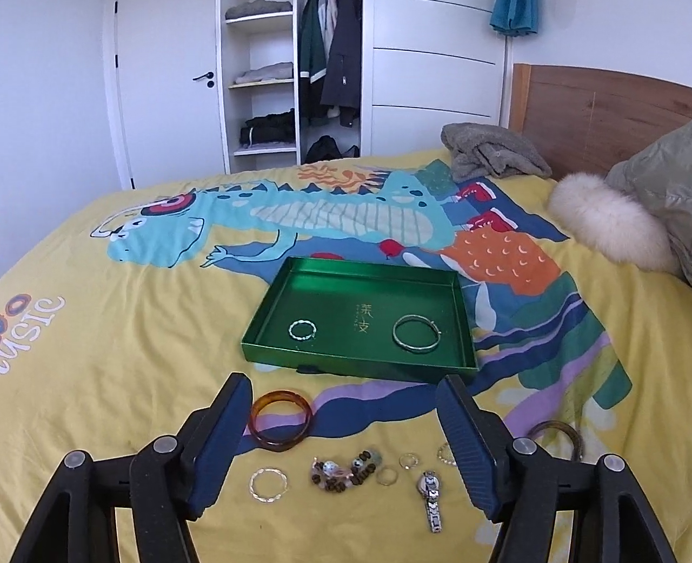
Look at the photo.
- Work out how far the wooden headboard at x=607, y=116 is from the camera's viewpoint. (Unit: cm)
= 68.2
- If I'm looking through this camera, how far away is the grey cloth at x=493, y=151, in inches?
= 32.5
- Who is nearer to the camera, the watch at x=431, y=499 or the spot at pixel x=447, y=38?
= watch at x=431, y=499
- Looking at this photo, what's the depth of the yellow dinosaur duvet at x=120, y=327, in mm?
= 462
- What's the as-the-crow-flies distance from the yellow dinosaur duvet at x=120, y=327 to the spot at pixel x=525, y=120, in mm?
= 1573
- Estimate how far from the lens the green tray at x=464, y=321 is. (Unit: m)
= 0.463
